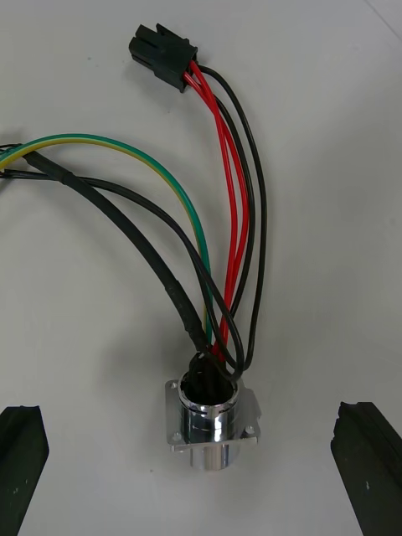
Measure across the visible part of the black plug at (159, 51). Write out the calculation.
Real size ≈ 2.5 cm
Edges: (134, 37), (189, 68)
Apparent size = sqrt((189 - 134)^2 + (68 - 37)^2) = 63 px
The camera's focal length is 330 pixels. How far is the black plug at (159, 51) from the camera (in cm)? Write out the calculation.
Depth = focal length * real size / apparent size = 330 * 2.5 / 63 = 13.1 cm
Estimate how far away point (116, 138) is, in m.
0.134
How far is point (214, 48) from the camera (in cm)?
13.2
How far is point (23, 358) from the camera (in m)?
0.136
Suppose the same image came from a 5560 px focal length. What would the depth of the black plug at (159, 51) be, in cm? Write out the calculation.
Depth = focal length * real size / apparent size = 5560 * 2.5 / 63 = 220.6 cm
